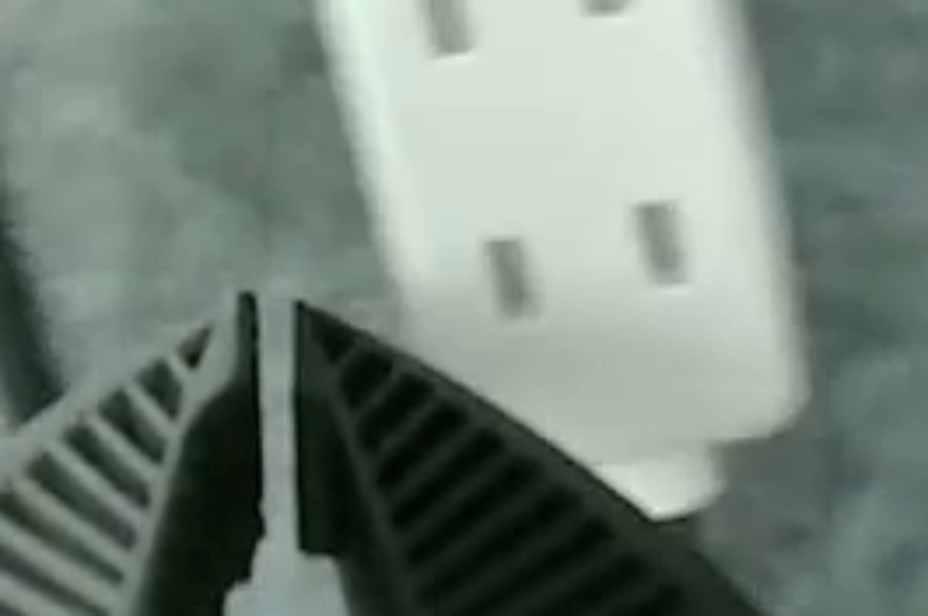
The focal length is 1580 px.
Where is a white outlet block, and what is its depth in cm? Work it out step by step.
Pixel: (530, 15)
Edge pixels: (379, 240), (770, 142)
Size in the image = √((770 - 379)² + (240 - 142)²) = 403 px
Real size ≈ 3.1 cm
Distance = focal length · real size / size in the image = 1580 · 3.1 / 403 = 12.2 cm
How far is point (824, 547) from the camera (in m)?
0.141
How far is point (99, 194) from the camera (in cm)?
14.7
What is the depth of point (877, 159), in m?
0.139
